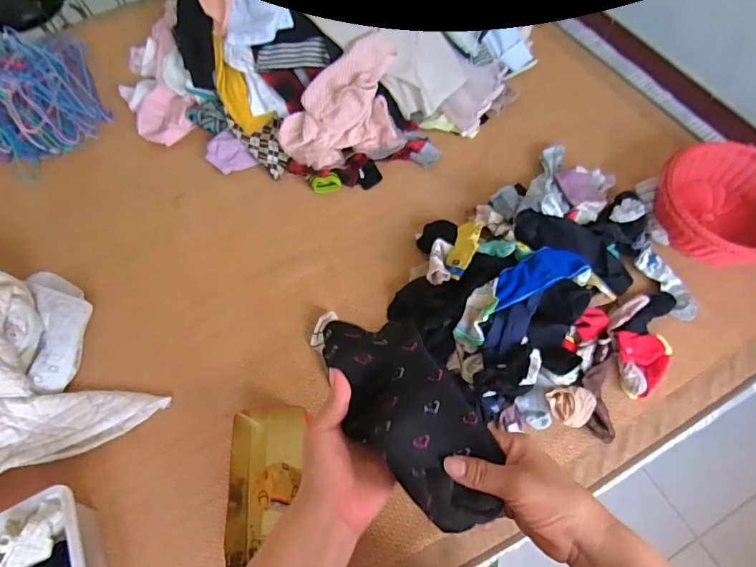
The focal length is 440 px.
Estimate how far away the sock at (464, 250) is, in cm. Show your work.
Edges: (475, 220), (452, 279)
Actual size ≈ 12.8 cm
Size in pixels = sqrt((475 - 452)^2 + (279 - 220)^2) = 63 px
Depth = focal length * actual size / size in pixels = 440 * 12.8 / 63 = 89.4 cm
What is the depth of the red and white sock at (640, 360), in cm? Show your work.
Edges: (643, 334), (642, 398)
Actual size ≈ 11.9 cm
Size in pixels = sqrt((643 - 642)^2 + (398 - 334)^2) = 64 px
Depth = focal length * actual size / size in pixels = 440 * 11.9 / 64 = 81.8 cm
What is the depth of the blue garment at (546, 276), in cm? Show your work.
Edges: (494, 308), (590, 266)
Actual size ≈ 19.3 cm
Size in pixels = sqrt((590 - 494)^2 + (308 - 266)^2) = 105 px
Depth = focal length * actual size / size in pixels = 440 * 19.3 / 105 = 80.9 cm
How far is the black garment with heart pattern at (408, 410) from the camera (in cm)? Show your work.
Edges: (325, 313), (493, 521)
Actual size ≈ 23.6 cm
Size in pixels = sqrt((493 - 325)^2 + (521 - 313)^2) = 267 px
Depth = focal length * actual size / size in pixels = 440 * 23.6 / 267 = 38.9 cm
